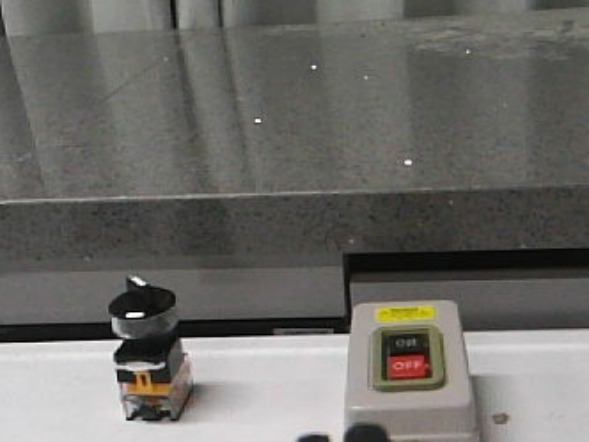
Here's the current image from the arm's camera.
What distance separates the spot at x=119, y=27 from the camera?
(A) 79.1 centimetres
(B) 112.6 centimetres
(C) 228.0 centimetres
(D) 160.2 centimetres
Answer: B
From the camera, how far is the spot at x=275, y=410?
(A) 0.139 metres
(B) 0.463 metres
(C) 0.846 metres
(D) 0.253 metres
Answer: B
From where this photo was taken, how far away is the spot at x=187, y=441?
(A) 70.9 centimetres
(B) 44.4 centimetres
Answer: B
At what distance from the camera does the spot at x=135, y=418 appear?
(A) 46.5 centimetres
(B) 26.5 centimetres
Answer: A
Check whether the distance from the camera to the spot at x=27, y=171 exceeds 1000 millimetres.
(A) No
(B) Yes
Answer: A
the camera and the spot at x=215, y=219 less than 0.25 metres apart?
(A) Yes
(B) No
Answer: B
